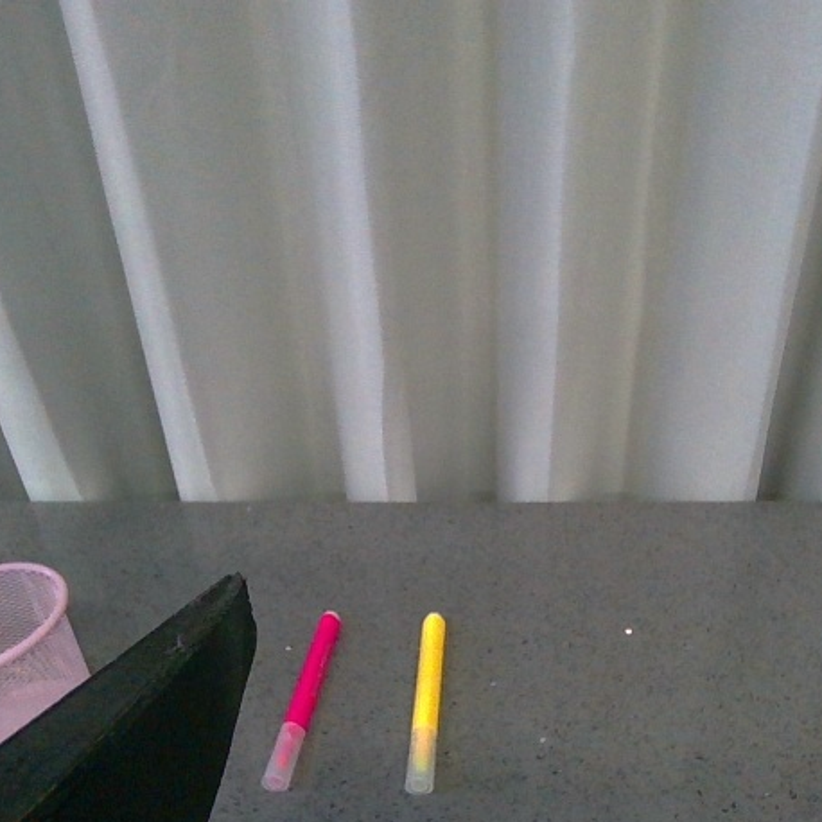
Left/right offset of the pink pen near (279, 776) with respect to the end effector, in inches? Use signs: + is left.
5
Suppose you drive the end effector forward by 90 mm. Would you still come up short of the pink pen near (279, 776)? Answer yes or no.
yes
